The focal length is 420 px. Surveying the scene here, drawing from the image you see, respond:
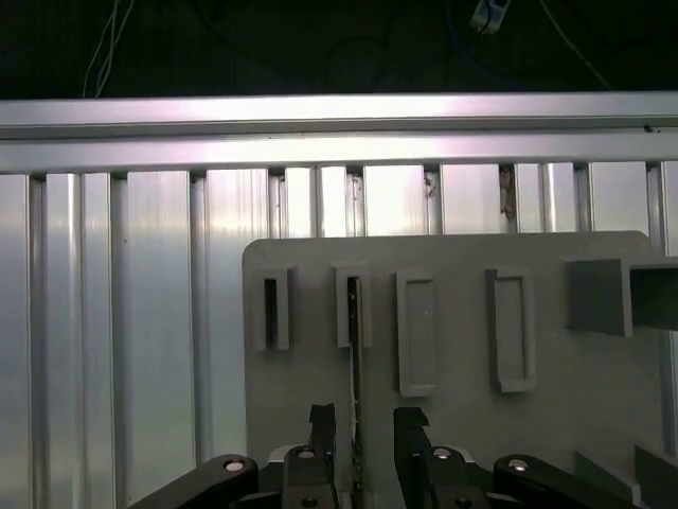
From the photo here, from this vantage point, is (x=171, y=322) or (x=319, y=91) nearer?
(x=171, y=322)

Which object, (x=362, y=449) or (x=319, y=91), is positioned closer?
(x=362, y=449)

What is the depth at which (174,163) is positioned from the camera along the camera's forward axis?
0.697 feet

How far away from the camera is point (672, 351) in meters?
0.219

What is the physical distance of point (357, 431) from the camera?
20.1cm

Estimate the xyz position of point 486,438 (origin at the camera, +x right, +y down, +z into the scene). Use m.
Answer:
(0.074, 0.087, 0.205)

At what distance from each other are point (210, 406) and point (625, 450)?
0.687ft

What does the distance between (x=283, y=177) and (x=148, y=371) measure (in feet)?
0.392

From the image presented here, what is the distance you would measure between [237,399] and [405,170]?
143 mm

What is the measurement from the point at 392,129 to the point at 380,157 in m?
0.017

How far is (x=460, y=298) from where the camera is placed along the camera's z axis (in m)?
0.207

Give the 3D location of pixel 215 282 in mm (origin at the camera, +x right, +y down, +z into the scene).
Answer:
(-61, 11, 211)

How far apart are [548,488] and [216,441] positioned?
0.159 meters

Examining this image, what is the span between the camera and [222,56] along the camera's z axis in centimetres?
104.4

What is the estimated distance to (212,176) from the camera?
21.4 cm

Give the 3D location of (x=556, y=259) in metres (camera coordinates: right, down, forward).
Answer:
(0.110, -0.001, 0.210)

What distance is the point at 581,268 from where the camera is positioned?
0.652 feet

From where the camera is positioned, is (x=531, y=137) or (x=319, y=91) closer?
(x=531, y=137)

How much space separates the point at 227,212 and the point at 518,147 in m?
0.155

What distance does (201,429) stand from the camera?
0.210 meters

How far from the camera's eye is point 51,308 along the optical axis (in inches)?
8.19
